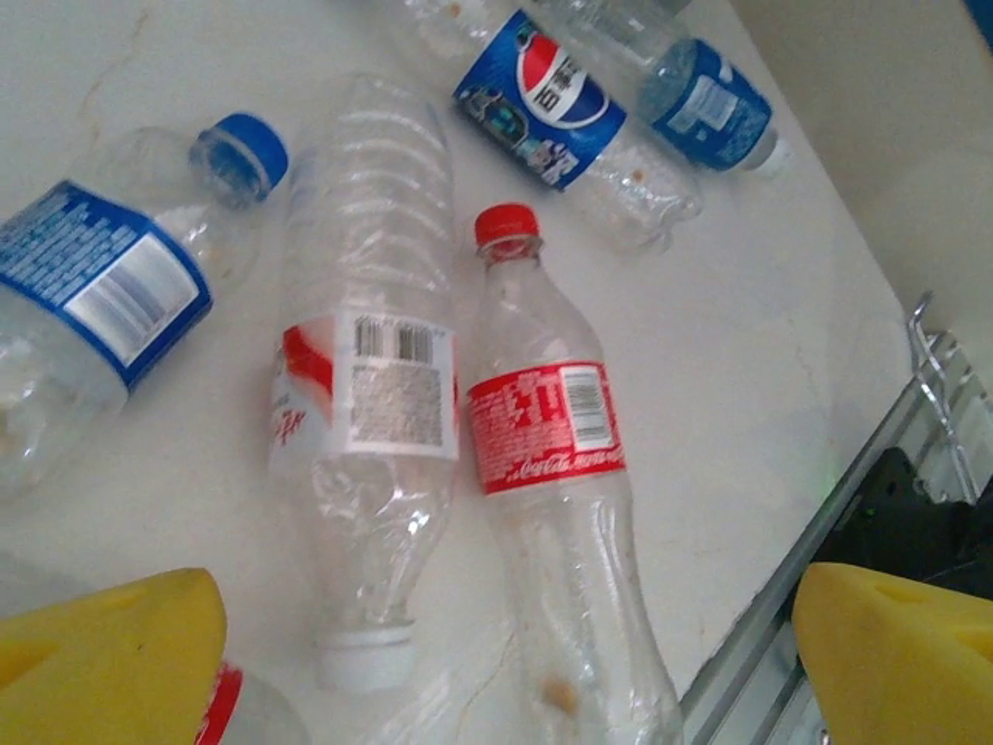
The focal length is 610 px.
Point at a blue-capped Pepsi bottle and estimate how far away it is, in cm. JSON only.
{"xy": [525, 92], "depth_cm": 30.0}
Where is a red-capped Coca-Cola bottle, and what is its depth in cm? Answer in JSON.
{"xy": [550, 453], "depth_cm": 23.3}
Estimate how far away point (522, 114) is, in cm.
30.6
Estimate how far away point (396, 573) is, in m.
0.20
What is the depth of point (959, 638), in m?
0.07
